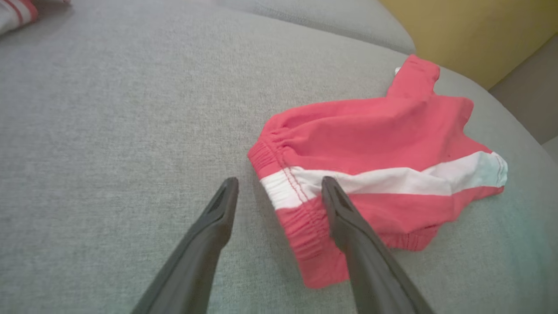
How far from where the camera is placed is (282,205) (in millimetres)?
106

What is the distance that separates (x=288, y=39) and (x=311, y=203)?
0.265 meters

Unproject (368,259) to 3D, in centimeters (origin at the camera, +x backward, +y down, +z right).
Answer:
(-6.5, 2.8, 2.7)

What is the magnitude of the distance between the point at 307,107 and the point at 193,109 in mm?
92

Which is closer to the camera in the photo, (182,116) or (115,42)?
(182,116)

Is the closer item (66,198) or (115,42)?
(66,198)

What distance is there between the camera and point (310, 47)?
29.2cm

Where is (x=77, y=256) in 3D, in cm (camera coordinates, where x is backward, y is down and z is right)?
(-10.7, 4.7, -10.6)

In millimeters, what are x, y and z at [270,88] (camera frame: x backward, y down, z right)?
(-212, -78, -9)

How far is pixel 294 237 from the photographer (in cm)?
10.1

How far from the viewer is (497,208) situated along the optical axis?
0.765 feet

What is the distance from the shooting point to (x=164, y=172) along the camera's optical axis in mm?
140

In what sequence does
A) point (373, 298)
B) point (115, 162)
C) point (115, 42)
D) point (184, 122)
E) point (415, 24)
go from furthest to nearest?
point (415, 24), point (115, 42), point (184, 122), point (115, 162), point (373, 298)

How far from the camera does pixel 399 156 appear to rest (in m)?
0.170

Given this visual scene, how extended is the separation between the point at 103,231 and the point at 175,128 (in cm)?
8.0

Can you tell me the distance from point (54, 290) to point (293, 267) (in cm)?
12.7

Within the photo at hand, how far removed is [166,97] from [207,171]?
7.5cm

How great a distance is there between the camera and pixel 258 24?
0.968ft

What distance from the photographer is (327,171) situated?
0.123 metres

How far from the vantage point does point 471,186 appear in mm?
202

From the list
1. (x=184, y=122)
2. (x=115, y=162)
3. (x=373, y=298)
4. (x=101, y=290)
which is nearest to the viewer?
(x=373, y=298)

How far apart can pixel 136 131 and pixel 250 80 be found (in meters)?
0.114

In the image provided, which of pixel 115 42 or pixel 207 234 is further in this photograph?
pixel 115 42
